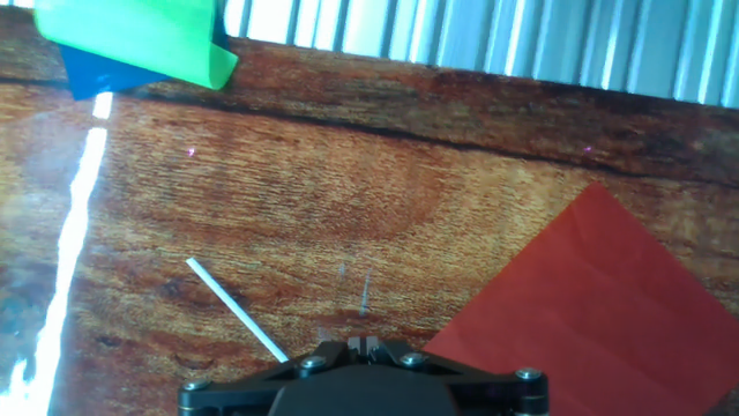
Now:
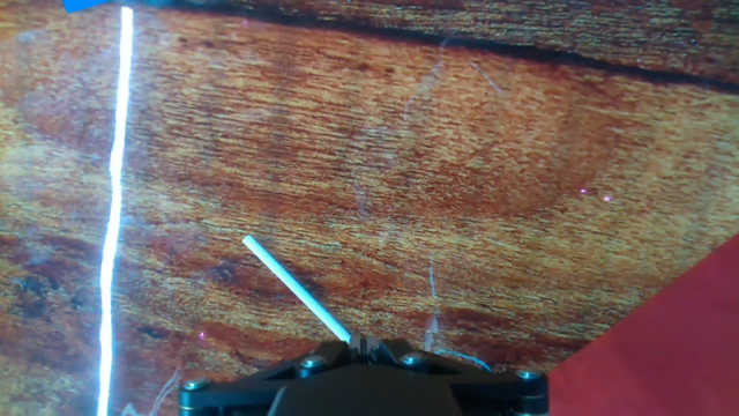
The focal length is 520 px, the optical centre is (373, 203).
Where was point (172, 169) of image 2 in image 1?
[138, 209]
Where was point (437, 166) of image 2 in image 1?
[329, 205]
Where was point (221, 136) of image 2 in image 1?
[177, 185]
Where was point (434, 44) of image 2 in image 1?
[325, 125]
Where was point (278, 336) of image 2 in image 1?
[209, 340]
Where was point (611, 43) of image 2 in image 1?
[431, 126]
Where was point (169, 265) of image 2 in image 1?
[127, 283]
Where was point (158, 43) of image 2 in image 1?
[138, 122]
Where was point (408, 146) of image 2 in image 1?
[309, 190]
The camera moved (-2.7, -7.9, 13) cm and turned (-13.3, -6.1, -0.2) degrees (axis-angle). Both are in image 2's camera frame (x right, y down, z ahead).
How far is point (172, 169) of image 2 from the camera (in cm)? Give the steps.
Match in image 1: (138, 209)
Lens distortion: small
With the camera's turn undone = (138, 209) rotated by (13.3, 6.1, 0.2) degrees = (197, 88)
Disparity in y = 88 − 169 = -81 px
Pixels from centre = 88 − 203 = -115 px
Depth = (focal length × move down − pixels from centre × move ahead) / disparity = (520 × (-7.9) − (-115) × 13) / (-81) = (-4108 − (-1495)) / (-81) = -2613 / (-81) = 32.3 cm
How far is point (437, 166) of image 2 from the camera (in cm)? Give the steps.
Match in image 1: (329, 205)
Lens distortion: small
With the camera's turn undone = (329, 205) rotated by (13.3, 6.1, 0.2) degrees = (384, 82)
Disparity in y = 82 − 166 = -84 px
Pixels from centre = 82 − 203 = -121 px
Depth = (focal length × move down − pixels from centre × move ahead) / disparity = (520 × (-7.9) − (-121) × 13) / (-84) = (-4108 − (-1573)) / (-84) = -2535 / (-84) = 30.2 cm
